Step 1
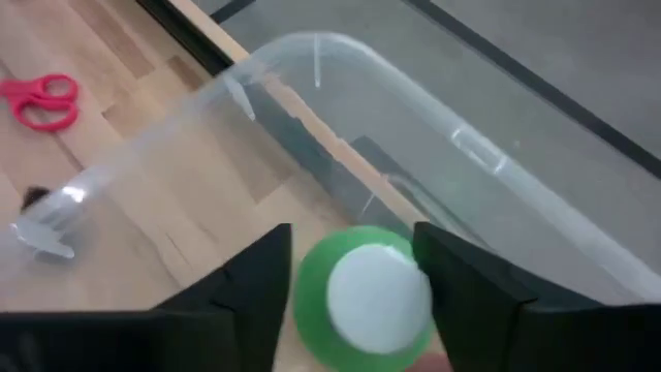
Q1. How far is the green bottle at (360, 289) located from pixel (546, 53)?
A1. 1.72 m

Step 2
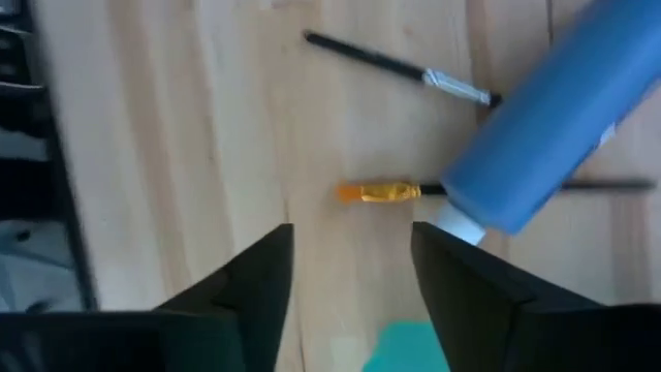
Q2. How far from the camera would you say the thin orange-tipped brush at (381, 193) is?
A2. 0.22 m

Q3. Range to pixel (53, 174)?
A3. 0.28 m

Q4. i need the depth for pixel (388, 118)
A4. 0.22 m

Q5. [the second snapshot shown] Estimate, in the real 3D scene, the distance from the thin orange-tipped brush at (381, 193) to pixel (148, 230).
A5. 0.19 m

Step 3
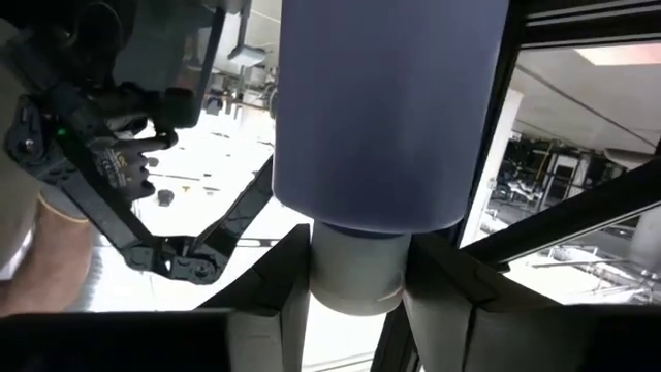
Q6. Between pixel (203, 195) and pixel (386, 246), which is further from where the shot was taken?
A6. pixel (203, 195)

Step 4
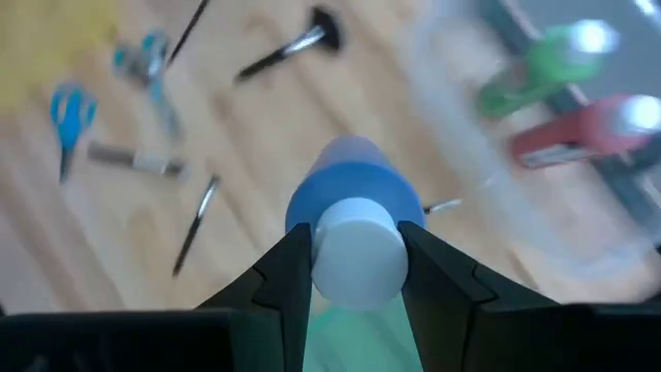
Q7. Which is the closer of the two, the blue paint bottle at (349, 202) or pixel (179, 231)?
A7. the blue paint bottle at (349, 202)

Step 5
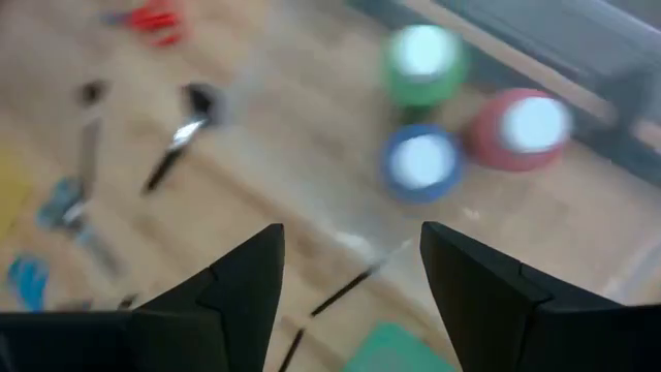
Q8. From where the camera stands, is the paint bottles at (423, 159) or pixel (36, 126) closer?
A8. the paint bottles at (423, 159)

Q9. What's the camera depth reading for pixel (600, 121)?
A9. 0.30 m

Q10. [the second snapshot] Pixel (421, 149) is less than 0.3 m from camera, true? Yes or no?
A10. yes

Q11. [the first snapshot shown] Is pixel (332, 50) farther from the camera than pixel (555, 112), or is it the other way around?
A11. pixel (555, 112)

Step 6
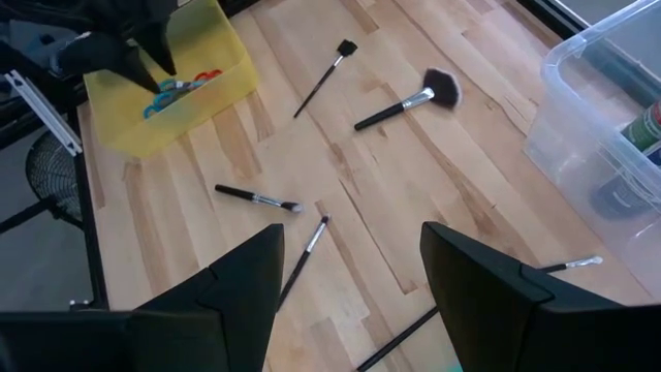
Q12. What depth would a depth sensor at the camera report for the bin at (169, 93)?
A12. 0.56 m

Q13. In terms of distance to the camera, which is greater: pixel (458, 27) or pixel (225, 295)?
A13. pixel (458, 27)

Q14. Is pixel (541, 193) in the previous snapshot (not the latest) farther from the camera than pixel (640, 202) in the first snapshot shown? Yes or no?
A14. no

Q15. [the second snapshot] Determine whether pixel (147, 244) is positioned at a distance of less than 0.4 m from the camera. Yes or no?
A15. yes

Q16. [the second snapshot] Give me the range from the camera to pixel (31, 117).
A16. 0.27 m

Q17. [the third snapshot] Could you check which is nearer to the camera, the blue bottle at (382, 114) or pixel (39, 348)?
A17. pixel (39, 348)

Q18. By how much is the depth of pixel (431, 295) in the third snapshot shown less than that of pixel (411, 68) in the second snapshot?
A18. 0.13 m

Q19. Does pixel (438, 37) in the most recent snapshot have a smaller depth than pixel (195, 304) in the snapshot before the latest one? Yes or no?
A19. no

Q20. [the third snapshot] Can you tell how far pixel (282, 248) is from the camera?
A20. 0.09 m

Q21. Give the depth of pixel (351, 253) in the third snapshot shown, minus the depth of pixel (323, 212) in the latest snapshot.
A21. -0.35 m

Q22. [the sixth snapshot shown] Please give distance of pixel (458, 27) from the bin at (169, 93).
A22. 0.47 m

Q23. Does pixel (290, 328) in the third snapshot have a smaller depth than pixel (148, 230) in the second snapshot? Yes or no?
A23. yes

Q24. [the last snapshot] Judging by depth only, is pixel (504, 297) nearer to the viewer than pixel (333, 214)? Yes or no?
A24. yes

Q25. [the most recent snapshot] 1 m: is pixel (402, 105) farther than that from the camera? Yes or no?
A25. no

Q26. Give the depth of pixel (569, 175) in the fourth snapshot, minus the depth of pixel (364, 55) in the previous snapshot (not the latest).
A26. 0.06 m

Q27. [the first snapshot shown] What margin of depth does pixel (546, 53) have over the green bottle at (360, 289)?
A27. 1.33 m

